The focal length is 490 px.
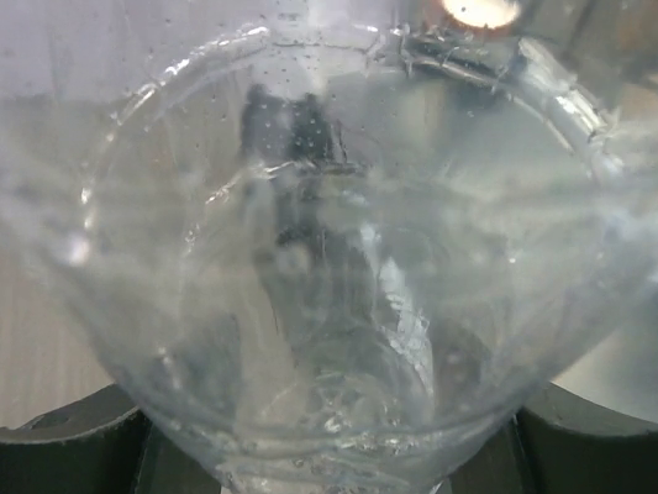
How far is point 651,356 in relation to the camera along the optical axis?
1.556ft

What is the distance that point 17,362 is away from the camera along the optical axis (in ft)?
1.397

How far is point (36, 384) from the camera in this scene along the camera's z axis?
1.357 ft

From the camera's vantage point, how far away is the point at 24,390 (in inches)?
16.12

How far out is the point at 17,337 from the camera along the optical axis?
0.441 meters

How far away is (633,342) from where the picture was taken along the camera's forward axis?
484mm

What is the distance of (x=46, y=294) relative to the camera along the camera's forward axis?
18.61 inches

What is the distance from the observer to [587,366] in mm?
461
